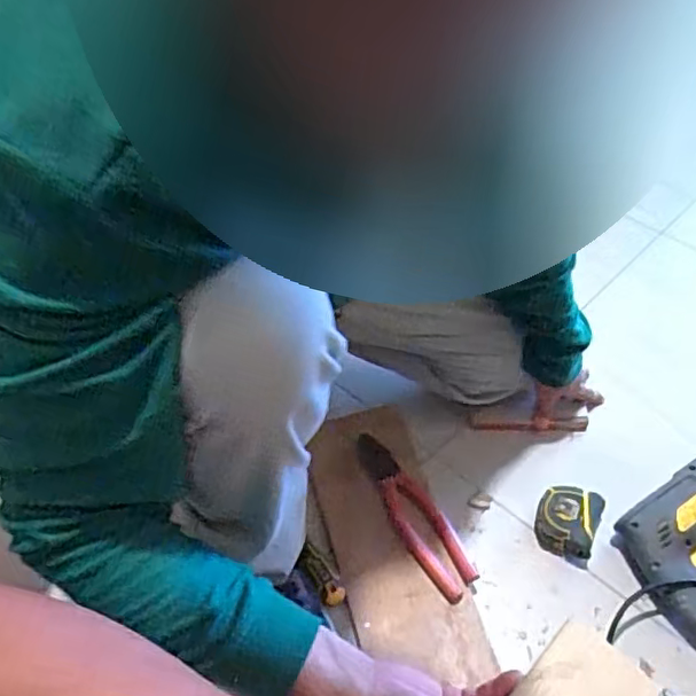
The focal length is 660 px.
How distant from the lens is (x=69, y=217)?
0.322 meters

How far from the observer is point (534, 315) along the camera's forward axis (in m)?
0.728

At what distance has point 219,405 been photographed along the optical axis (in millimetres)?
385

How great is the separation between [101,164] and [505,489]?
2.224 ft

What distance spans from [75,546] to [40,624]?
0.118 meters

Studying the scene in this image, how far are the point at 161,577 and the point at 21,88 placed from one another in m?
0.283

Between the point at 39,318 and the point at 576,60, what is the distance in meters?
0.351

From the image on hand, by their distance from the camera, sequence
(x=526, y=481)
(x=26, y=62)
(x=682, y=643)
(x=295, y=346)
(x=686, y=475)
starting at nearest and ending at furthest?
(x=26, y=62), (x=295, y=346), (x=682, y=643), (x=686, y=475), (x=526, y=481)

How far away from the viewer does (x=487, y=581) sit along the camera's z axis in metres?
0.717

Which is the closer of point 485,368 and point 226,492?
point 226,492

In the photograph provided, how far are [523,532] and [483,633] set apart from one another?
14.3cm

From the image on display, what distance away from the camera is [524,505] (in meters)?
0.834

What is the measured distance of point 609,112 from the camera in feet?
1.654

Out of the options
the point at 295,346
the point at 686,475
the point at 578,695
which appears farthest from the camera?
the point at 686,475

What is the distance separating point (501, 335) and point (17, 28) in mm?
569

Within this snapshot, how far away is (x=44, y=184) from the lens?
31.4cm

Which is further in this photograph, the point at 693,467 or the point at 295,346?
the point at 693,467

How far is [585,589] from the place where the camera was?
2.312 ft

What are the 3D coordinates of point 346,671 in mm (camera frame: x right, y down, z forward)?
(-1, 213, 424)

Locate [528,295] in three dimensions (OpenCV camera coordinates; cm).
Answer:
(19.6, -5.7, 71.2)

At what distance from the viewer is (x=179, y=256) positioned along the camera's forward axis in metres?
0.340

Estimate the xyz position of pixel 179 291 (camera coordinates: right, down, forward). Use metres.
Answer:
(-0.087, -0.028, 0.350)

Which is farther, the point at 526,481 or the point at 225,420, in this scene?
the point at 526,481
